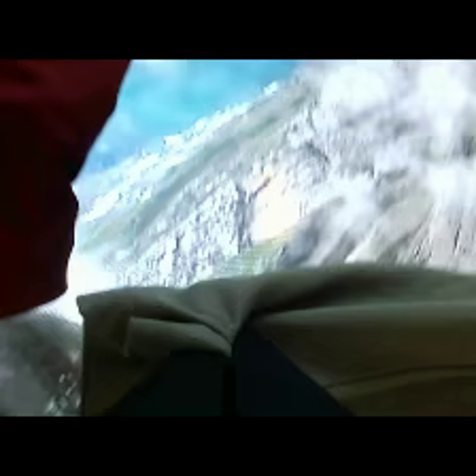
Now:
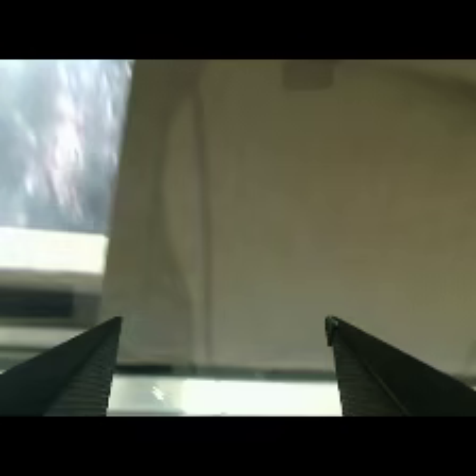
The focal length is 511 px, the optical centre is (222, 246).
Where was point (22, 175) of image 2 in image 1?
out of view
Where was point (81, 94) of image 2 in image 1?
out of view
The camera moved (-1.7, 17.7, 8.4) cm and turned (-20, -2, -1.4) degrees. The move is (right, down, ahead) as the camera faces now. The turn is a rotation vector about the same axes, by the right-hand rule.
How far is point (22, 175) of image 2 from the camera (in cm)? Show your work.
Same point in image 1: out of view, so can't triangulate
Estimated depth ≈ 26.8 cm
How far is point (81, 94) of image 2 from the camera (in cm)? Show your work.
Same point in image 1: out of view, so can't triangulate
Estimated depth ≈ 25.5 cm
